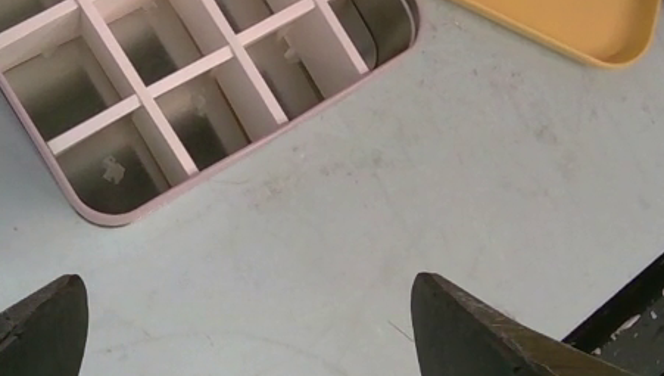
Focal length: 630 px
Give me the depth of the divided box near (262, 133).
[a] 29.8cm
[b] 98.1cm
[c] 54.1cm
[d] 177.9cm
a

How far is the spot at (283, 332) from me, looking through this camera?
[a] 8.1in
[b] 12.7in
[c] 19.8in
b

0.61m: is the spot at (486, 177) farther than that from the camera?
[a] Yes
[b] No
b

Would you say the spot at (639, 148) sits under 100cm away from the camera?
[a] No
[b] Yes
b

